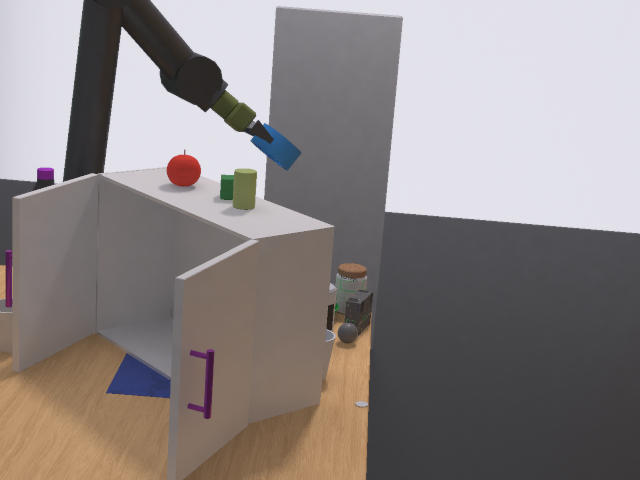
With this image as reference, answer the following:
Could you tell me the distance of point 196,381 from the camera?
5.211 ft

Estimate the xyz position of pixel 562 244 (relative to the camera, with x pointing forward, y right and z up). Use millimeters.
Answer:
(6248, 1350, -25)

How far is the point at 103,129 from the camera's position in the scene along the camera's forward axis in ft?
7.182

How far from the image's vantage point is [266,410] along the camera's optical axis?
5.972ft

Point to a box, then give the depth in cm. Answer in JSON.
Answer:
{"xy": [359, 310], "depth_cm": 220.4}

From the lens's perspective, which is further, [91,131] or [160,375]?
[91,131]

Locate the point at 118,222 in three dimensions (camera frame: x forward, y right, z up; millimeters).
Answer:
(2094, -376, 33)

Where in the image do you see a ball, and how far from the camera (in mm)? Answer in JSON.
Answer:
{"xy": [347, 333], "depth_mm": 2156}

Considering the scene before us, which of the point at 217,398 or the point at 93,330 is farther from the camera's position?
the point at 93,330

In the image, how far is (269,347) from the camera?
1789 mm

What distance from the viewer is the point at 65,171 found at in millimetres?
2208

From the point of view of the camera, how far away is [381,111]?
4225mm

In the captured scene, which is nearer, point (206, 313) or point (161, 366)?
point (206, 313)

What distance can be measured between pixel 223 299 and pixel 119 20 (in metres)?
0.768

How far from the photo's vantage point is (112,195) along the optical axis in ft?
6.793

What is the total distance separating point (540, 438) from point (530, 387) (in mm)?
442

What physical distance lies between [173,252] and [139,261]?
7.5 cm

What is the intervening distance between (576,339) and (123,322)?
301.7 centimetres

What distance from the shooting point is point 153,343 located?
208.6 cm
